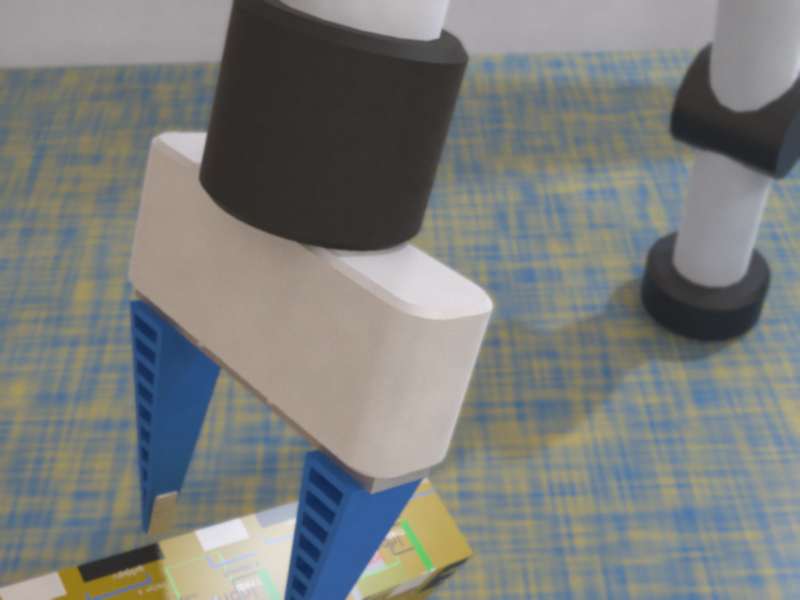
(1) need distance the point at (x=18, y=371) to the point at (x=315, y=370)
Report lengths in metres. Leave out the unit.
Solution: 0.435
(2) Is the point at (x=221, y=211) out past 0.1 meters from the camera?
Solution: Yes
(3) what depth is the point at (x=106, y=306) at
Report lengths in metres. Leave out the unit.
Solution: 0.701
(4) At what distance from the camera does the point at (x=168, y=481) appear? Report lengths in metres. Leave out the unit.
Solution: 0.366
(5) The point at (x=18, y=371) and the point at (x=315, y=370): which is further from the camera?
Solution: point at (x=18, y=371)
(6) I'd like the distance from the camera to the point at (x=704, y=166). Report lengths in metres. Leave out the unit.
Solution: 0.611
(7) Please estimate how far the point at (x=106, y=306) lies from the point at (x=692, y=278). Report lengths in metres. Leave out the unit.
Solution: 0.368
